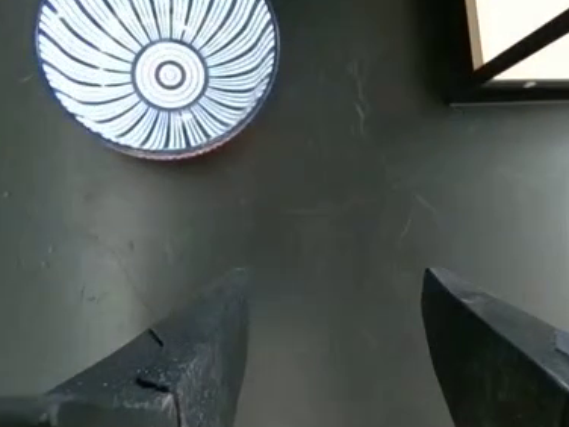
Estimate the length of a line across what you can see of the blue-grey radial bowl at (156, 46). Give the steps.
Physical span: about 11.7 cm
Edge pixels: (37, 49), (277, 49)
Span in pixels = 277 - 37 = 240 px
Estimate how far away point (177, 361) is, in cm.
6.6
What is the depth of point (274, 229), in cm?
30.4
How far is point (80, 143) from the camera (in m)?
0.286
